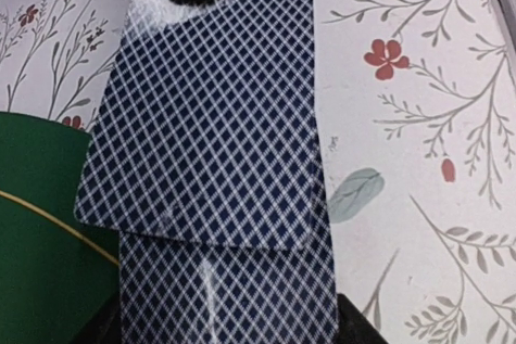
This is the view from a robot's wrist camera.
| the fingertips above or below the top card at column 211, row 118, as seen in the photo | below |
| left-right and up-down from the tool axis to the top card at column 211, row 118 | 0.5 cm to the left / 4.8 cm up |
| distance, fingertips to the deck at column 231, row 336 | 1.8 cm |
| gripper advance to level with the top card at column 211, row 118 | 2.4 cm |
